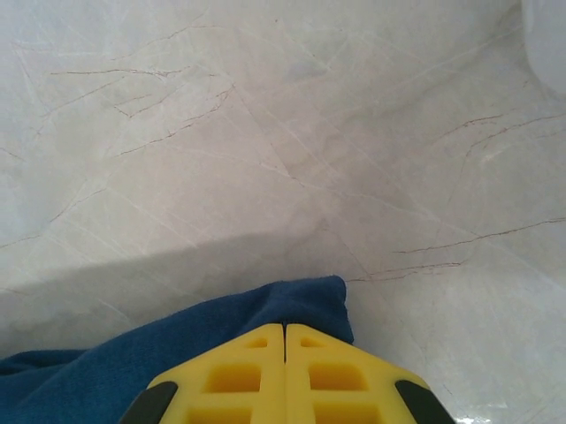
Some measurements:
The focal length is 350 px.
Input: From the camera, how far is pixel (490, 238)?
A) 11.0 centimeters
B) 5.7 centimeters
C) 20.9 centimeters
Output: A)
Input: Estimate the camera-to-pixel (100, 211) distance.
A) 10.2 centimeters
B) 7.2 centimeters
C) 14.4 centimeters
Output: C)
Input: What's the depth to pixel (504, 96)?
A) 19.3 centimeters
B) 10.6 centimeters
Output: B)
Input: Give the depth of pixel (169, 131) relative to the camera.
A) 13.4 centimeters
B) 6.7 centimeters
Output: A)
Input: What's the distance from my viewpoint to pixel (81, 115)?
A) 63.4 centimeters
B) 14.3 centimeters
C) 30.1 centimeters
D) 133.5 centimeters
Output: B)
